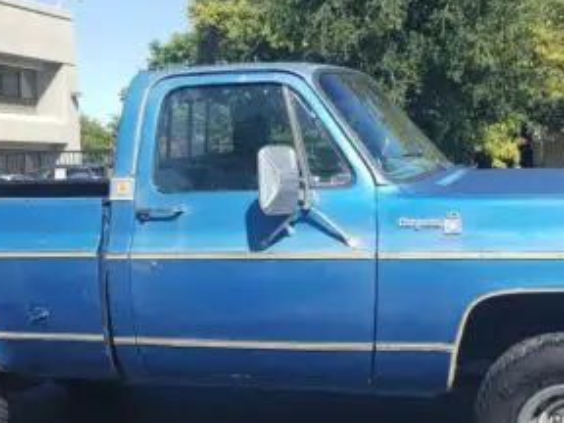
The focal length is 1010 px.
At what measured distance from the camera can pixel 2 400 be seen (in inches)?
214

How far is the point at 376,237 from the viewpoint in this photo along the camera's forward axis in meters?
4.69

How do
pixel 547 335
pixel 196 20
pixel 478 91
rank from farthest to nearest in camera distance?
pixel 196 20 > pixel 478 91 > pixel 547 335

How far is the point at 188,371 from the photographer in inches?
199

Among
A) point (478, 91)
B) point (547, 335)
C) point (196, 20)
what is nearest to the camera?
point (547, 335)

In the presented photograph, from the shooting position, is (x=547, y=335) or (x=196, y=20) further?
(x=196, y=20)

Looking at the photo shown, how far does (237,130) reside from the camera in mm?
5082

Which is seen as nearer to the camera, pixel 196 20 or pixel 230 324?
pixel 230 324

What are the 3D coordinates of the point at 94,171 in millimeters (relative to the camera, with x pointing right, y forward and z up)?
(-1546, 8337, 329)

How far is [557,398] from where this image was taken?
4638 mm

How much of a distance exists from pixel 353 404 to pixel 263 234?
247cm

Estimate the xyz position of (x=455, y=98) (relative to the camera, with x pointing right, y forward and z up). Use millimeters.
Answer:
(2561, 15121, 1658)

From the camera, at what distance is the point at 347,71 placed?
5642 millimetres

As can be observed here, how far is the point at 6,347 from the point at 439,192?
2357 millimetres

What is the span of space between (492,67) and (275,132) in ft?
33.4

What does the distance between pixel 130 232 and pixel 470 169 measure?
2075mm

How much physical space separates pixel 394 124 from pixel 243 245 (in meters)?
1.27

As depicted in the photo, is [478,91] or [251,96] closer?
[251,96]

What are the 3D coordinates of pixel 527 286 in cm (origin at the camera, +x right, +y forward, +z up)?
(109, 451, -34)

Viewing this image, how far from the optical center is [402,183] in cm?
491

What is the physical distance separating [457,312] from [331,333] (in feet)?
1.95

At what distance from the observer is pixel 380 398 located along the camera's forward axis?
22.7 feet

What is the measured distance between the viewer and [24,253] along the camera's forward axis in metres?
5.07
